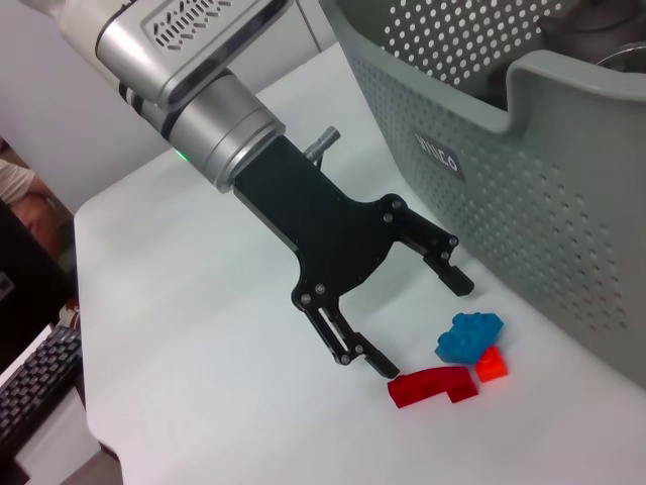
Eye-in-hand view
- how much behind the point at (211,163) is the point at (99,193)
Measure in centimeters.
- Approx. 44.1 centimeters.
- Estimate the distance between the camera and the blue block located at (469,335). Measure in centimeters.
- Approx. 35.1 centimeters.
- How far into the scene is the point at (526,468), counting from the camera, in centimeters?
- Approx. 30.3 centimeters.
- How far does the point at (414,305) lie from the point of view of this shot, in centimeters?
- Approx. 40.6 centimeters.
- The point at (90,213) — depth, in centimeters?
- Approx. 72.9 centimeters.
- Range to the point at (113,194), in centimeters?
- Approx. 73.7 centimeters.
- How far does the point at (380,33) lie from the point of view of this shot, in centimeters?
- Approx. 46.8 centimeters.
